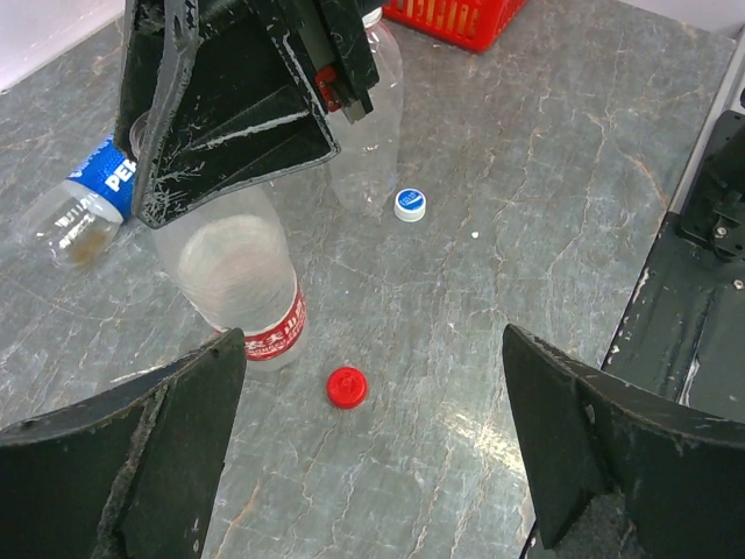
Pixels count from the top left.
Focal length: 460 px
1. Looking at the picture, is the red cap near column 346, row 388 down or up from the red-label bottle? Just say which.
Down
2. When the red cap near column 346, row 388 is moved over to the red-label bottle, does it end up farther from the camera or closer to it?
Closer
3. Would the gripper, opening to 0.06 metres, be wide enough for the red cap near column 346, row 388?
Yes
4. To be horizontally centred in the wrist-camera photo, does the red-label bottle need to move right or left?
Right
